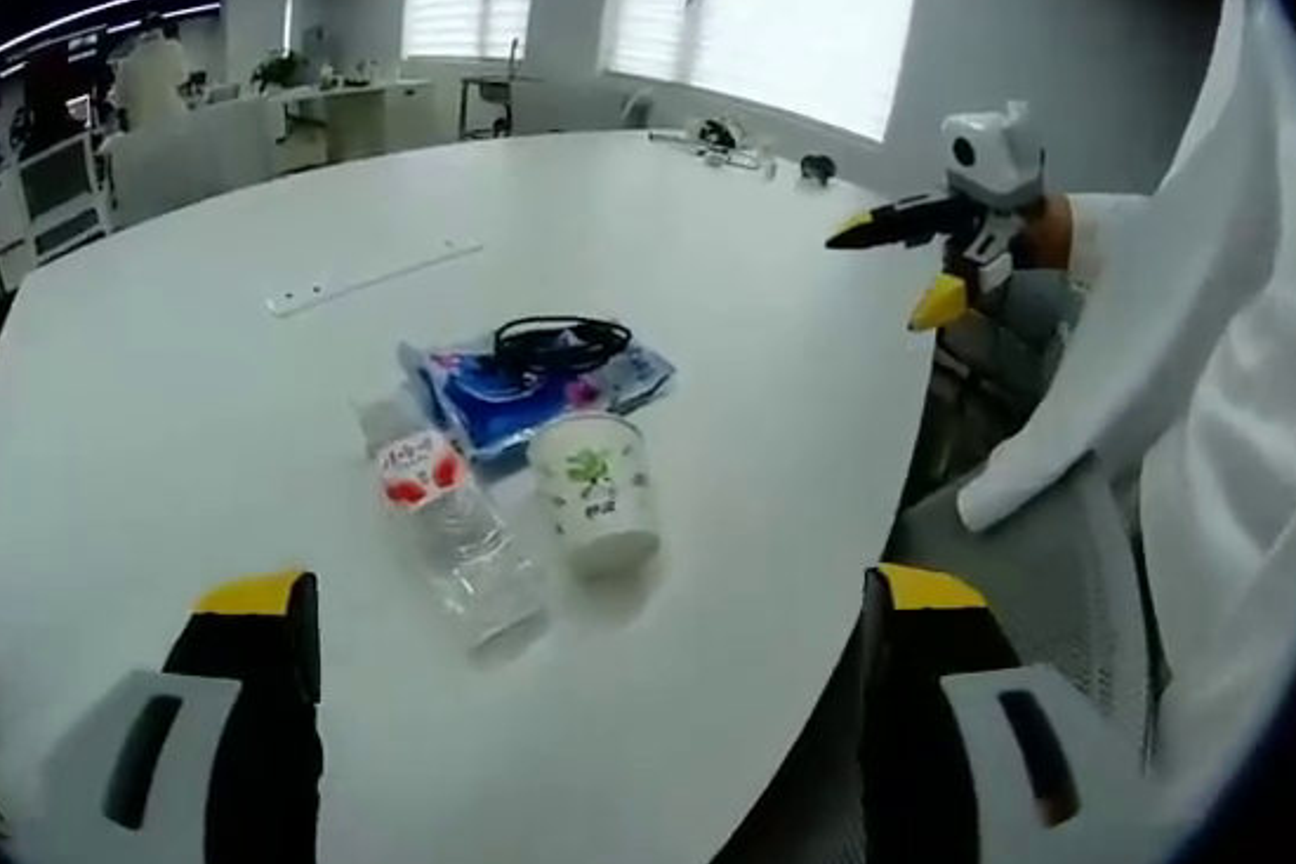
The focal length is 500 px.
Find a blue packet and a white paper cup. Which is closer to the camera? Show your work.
Blue packet: pixel (491, 410), depth ≈ 35.2 cm
White paper cup: pixel (590, 464), depth ≈ 27.9 cm
Comparison: 27.9 < 35.2
Closer to the camera: white paper cup
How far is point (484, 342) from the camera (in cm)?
44.6
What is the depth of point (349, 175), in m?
0.903
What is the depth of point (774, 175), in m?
1.424
